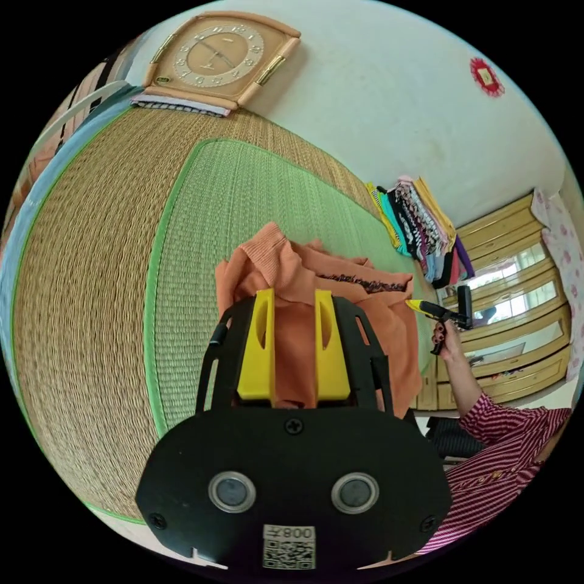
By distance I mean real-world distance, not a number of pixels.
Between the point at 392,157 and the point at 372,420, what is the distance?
1240mm

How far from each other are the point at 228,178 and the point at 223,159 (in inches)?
3.12

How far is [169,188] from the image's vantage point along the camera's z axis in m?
0.226

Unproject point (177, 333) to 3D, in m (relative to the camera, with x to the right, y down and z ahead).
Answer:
(-0.156, 0.050, 0.192)

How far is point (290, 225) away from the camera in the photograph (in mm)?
388

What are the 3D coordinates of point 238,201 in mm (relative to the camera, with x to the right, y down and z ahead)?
(-120, -198, 314)

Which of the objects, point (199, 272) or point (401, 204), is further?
point (401, 204)

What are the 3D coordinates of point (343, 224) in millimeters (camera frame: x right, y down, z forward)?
(169, -253, 556)

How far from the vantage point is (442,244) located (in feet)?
2.331

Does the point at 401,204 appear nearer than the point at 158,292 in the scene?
No

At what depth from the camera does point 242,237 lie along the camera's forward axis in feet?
0.980

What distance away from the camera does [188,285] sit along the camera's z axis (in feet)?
0.716

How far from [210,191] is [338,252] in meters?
0.368

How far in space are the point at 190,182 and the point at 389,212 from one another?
40.46 inches

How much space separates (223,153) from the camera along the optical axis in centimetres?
32.2

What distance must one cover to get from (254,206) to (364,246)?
45.4 cm

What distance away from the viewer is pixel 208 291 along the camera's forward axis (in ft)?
0.774

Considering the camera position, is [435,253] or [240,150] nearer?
[240,150]

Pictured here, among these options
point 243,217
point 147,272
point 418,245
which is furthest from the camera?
point 418,245

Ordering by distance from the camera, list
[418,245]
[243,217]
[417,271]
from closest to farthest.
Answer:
1. [243,217]
2. [418,245]
3. [417,271]

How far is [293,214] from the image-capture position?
1.340ft

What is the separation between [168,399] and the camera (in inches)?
6.16
